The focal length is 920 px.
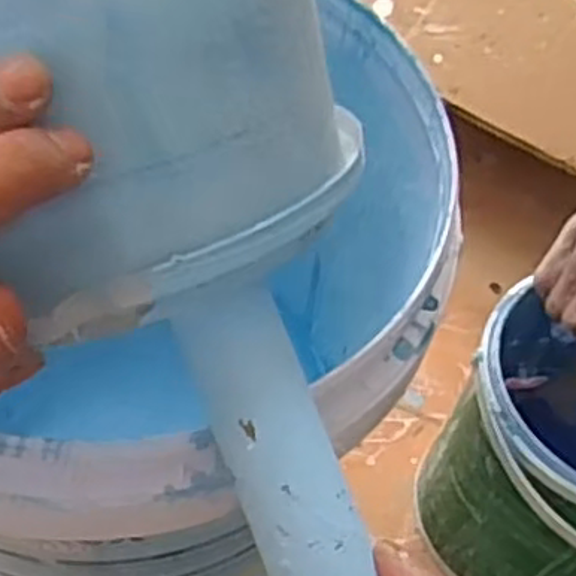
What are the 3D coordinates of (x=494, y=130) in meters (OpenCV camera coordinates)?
(0.172, -0.127, 0.826)

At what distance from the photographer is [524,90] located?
0.837 m

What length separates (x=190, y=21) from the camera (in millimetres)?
250

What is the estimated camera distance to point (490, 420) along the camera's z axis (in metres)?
0.550

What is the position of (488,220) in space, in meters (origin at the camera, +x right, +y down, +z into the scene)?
(0.197, -0.062, 0.955)

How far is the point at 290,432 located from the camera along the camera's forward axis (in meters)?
0.278

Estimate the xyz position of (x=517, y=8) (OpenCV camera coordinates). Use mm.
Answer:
(194, -233, 864)

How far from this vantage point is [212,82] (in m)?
0.255

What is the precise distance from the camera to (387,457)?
2.401 ft

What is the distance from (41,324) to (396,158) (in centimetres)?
26.5

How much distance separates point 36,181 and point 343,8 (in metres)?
0.283

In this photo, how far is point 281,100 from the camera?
28.2cm

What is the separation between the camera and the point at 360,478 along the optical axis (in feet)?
2.357

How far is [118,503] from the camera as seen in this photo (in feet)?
1.050
